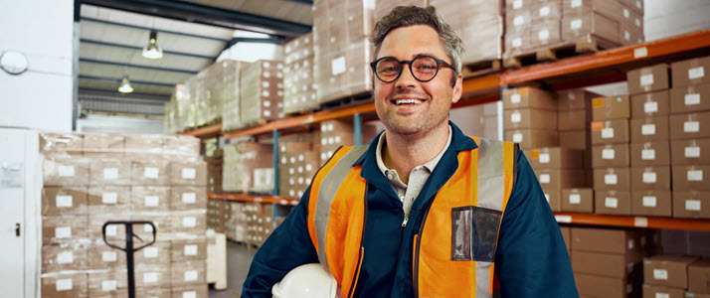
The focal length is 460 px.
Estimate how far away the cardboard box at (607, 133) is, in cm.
356.4
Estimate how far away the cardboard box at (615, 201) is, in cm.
357.6
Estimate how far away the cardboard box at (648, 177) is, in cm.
337.5
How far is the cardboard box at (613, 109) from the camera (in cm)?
356.4
